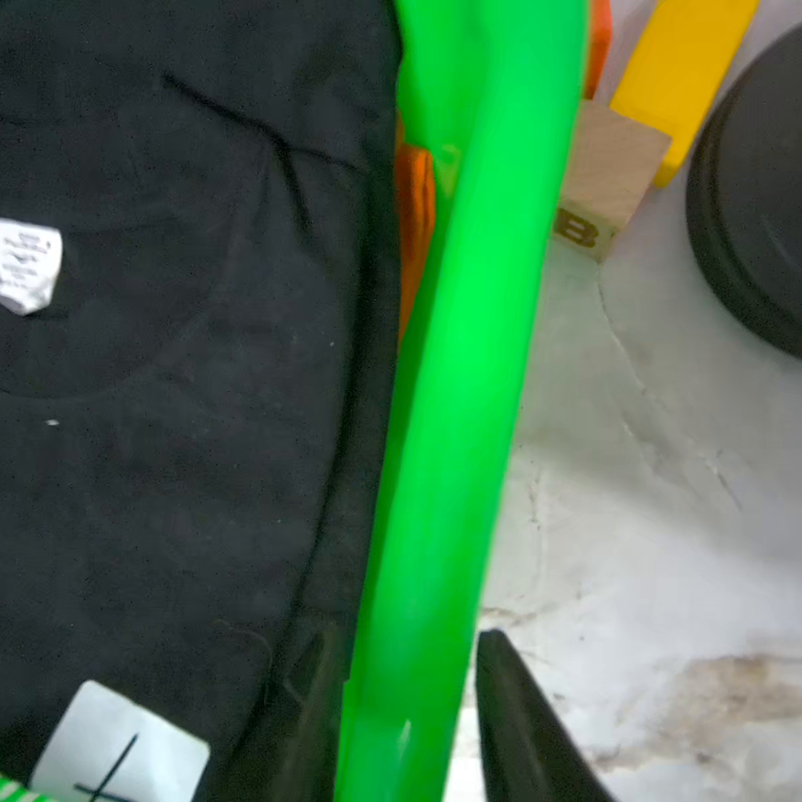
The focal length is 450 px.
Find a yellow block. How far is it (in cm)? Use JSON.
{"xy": [695, 31], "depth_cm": 14.6}
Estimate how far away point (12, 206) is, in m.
0.165
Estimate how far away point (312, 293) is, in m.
0.139
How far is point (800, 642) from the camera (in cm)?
14.4
